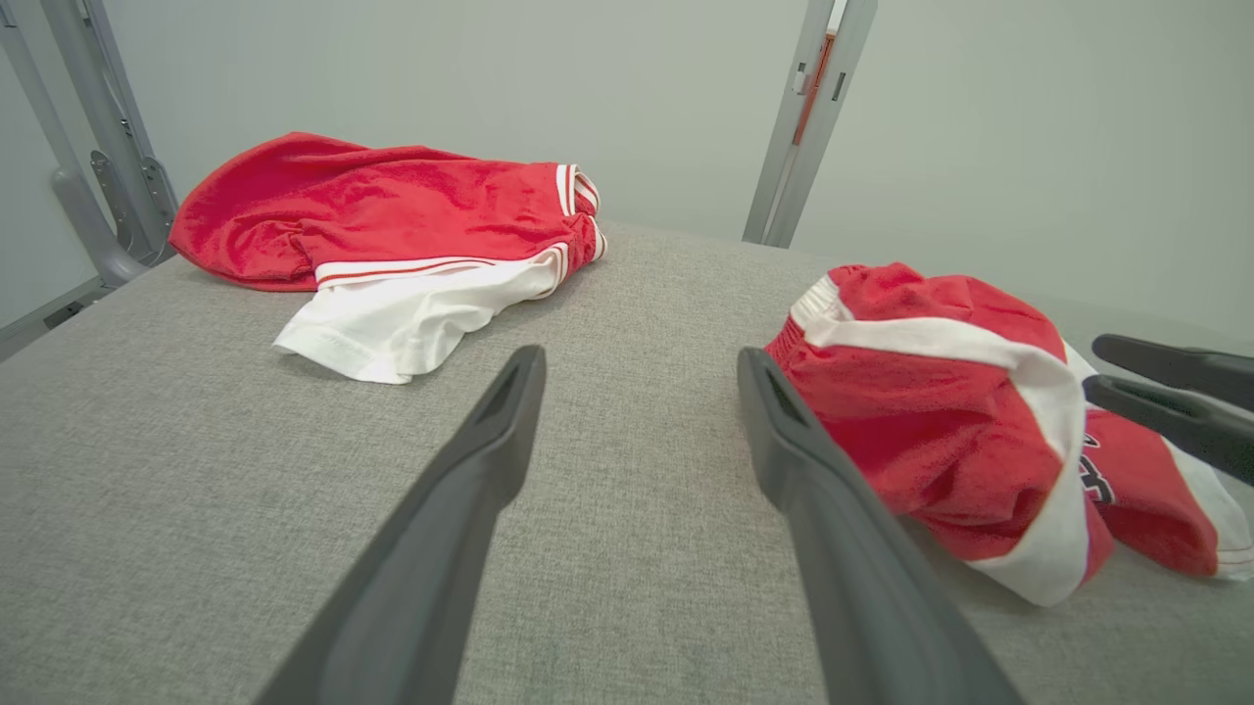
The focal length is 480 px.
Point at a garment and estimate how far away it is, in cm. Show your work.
Pixel: (428, 236)
Endpoints: (170, 236), (560, 283)
Span in pixels = √((560 - 170)² + (283 - 236)²) = 393 px
True span ≈ 24.6 cm
Distance = focal length · true span / span in pixels = 480 · 24.6 / 393 = 30.0 cm
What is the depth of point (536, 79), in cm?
65.9
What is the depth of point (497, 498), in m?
0.079
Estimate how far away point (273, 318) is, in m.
0.269
